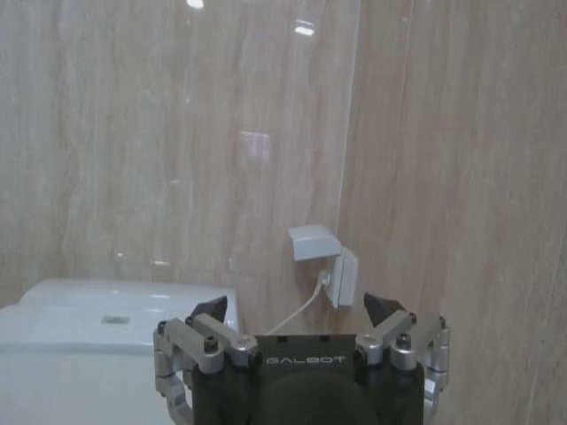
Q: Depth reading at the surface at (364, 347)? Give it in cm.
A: 12.0
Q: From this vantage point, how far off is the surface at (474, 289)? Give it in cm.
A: 28.7
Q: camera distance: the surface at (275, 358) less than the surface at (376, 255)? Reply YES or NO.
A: YES.
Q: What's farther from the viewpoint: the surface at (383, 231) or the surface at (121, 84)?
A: surface at (121, 84)
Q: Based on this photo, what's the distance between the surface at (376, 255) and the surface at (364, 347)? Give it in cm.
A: 39.3
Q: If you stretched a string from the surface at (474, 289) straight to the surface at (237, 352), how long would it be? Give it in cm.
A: 27.2
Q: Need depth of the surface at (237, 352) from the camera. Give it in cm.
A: 11.7
